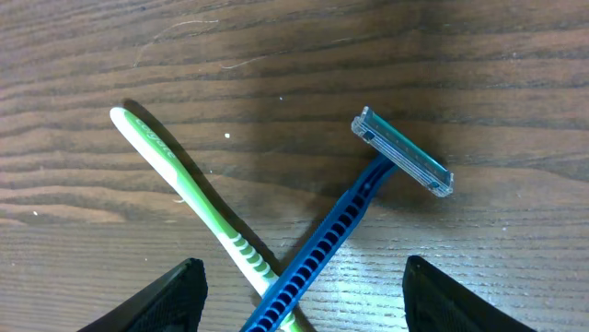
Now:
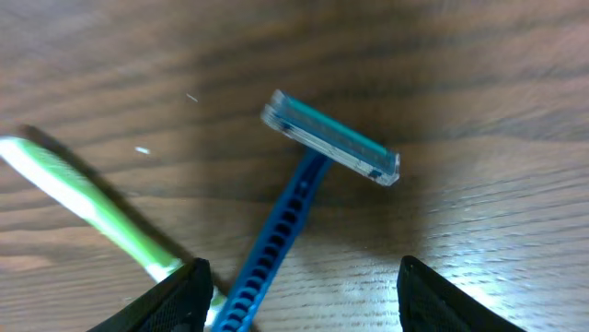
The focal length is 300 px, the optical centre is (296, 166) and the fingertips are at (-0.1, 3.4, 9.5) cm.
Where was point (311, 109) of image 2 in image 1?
[387, 123]
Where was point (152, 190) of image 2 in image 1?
[228, 171]
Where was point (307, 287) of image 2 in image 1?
[351, 275]
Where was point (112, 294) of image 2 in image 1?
[172, 256]
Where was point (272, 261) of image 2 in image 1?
[325, 253]
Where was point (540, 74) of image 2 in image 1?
[584, 125]
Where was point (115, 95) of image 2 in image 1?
[212, 84]
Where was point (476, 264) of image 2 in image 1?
[504, 277]
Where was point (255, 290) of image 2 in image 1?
[304, 277]
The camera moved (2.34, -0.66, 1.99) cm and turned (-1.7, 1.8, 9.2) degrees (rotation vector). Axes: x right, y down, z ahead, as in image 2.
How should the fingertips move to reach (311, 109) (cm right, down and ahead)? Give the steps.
In image 1: (387, 123)
Lens distortion: small
Without the rotation = (387, 123) rotated by (1.7, -1.8, -9.2) degrees = (369, 101)
Parallax in x = 369 - 311 = 58 px
Pixels from centre = 369 - 296 = 73 px
Depth = (focal length · move right - pixels from centre · move ahead) / parallax = (300 · 2.34 - 73 · 1.99) / 58 = (702 - 145.27) / 58 = 556.73 / 58 = 9.6 cm
Right of the camera = (x - centre x) · depth / focal length = (311 - 296) · 9.6 / 300 = 0.5 cm
Down from the camera = (y - centre y) · depth / focal length = (109 - 166) · 9.6 / 300 = -1.8 cm
Offset = (right, down, depth) - fingertips = (0.5, -1.8, 9.6) - (-0.1, 3.4, 9.5) = (0.6, -5.2, 0.1) cm
Would the fingertips close on that exact spot? no
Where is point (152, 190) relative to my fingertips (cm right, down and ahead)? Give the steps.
In image 1: (228, 171)
Lens distortion: small
Without the rotation = (228, 171) rotated by (1.7, -1.8, -9.2) degrees = (219, 174)
Parallax in x = 219 - 152 = 67 px
Pixels from centre = 219 - 296 = -77 px
Depth = (focal length · move right - pixels from centre · move ahead) / parallax = (300 · 2.34 - (-77) · 1.99) / 67 = (702 - (-153.23)) / 67 = 855.23 / 67 = 12.8 cm
Right of the camera = (x - centre x) · depth / focal length = (152 - 296) · 12.8 / 300 = -6.1 cm
Down from the camera = (y - centre y) · depth / focal length = (190 - 166) · 12.8 / 300 = 1.0 cm
Offset = (right, down, depth) - fingertips = (-6.1, 1.0, 12.8) - (-0.1, 3.4, 9.5) = (-6.0, -2.4, 3.3) cm
Would the fingertips close on that exact spot? no
